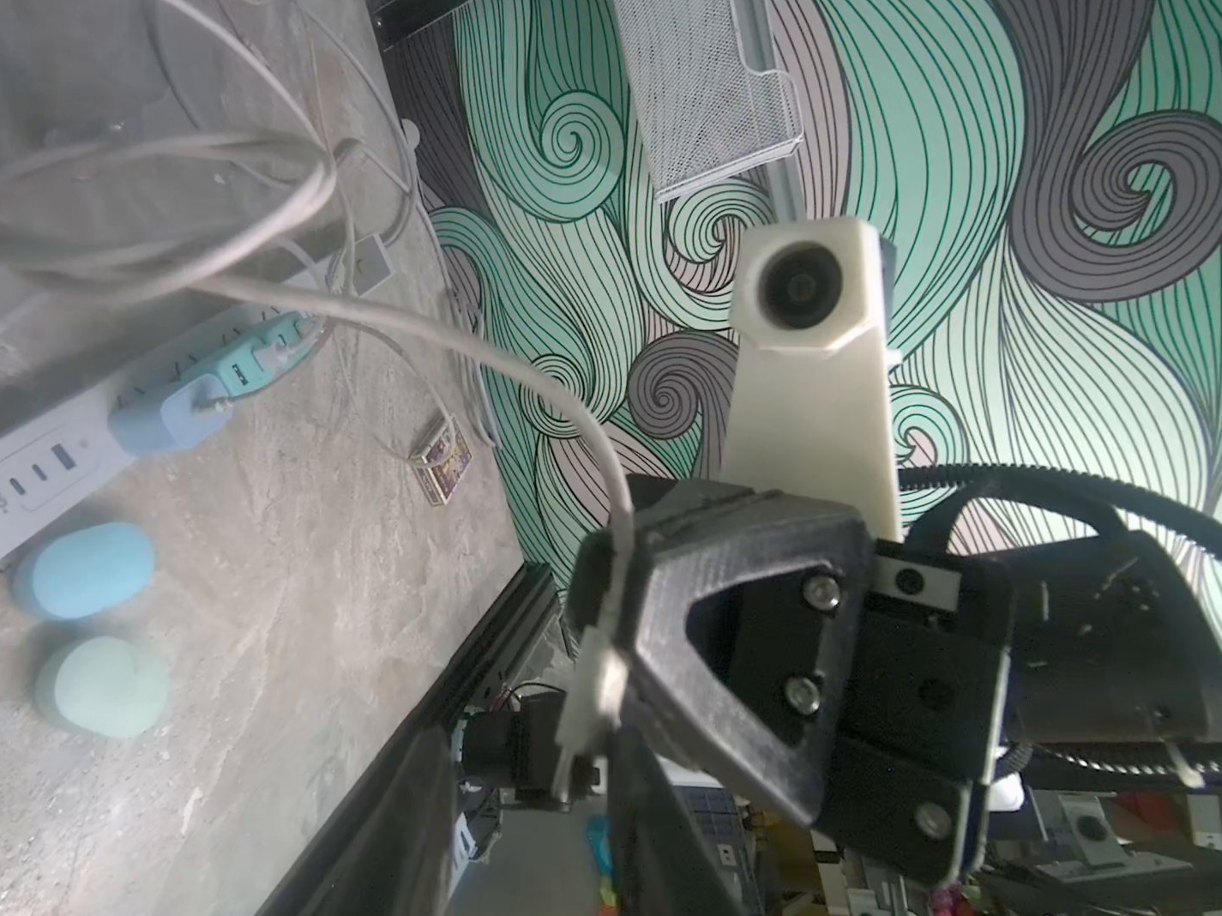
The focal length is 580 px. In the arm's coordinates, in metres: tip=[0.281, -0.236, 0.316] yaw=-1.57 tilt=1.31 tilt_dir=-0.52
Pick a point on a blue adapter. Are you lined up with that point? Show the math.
Blue adapter: pixel (171, 421)
Spot straight below the gripper: (527, 747)
Gap right in the picture ≈ 0.047 m (as if seen from straight overhead; perspective puts the point's pixel left of the landing spot)
Gap up in the picture ≈ 0.147 m
Picture right, in the arm's axes = (cos(yaw), sin(yaw)) = (cos(-1.57), sin(-1.57)) = (0.001, -1.000)
Picture up, in the arm's axes = (-sin(yaw), cos(yaw)) = (1.000, 0.001)
Move = gap right · picture right + gap up · picture up = 0.047 · (0.001, -1.000) + 0.147 · (1.000, 0.001) = (0.147, -0.047) m
Target = tip + move = (0.281, -0.236) + (0.147, -0.047) = (0.428, -0.283) m
Length of the move = √(0.147² + (-0.047)²) = 0.154 m
Lined up (within 0.02 m)? 0.154 ≥ 0.02, so no
